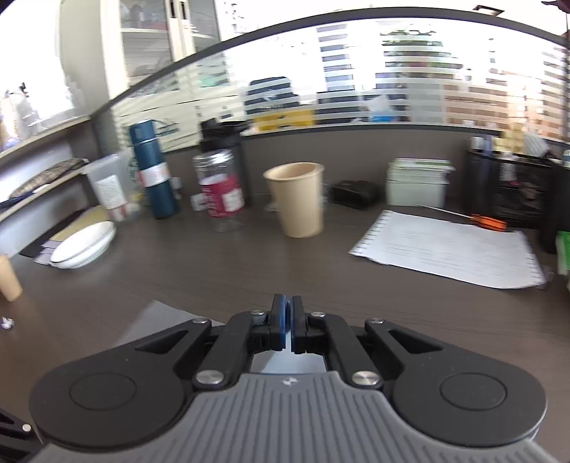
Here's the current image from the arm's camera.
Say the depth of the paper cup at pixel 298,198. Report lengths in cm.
34.9 cm
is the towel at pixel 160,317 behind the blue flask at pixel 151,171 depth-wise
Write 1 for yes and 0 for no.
0
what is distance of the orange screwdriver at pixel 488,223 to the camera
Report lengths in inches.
12.0 in
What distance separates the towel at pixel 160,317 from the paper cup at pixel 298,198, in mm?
231 mm
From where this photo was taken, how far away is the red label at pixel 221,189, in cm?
40.5 cm
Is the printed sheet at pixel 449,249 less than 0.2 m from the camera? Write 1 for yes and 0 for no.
0
